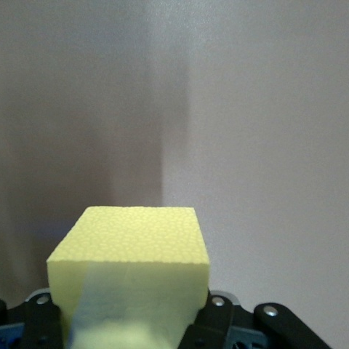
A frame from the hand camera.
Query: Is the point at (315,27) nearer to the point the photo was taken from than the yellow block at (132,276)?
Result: Nope.
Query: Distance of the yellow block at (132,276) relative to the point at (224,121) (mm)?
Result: They're about 161 millimetres apart.
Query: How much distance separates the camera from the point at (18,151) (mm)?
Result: About 220 millimetres from the camera.
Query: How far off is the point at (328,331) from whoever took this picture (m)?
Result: Roughly 0.285 metres from the viewpoint.
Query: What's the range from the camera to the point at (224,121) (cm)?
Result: Close to 23.0 centimetres.
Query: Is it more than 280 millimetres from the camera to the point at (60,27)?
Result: Nope.
